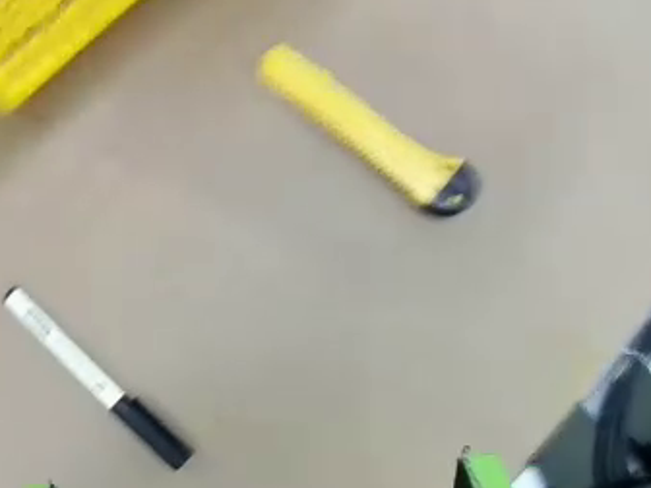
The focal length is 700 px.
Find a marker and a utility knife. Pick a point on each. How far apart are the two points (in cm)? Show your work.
Marker: at (95, 380), depth: about 38.3 cm
Utility knife: at (365, 128), depth: about 38.6 cm
Offset across the image: about 20.9 cm
Depth offset = 38.6 - 38.3 = 0.3 cm
Total distance = sqrt(offset across the image^2 + depth offset^2) = sqrt(20.9^2 + 0.3^2) = 20.9 cm
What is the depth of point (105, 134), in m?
0.397
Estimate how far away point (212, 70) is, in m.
0.399
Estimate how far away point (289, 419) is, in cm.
38.9
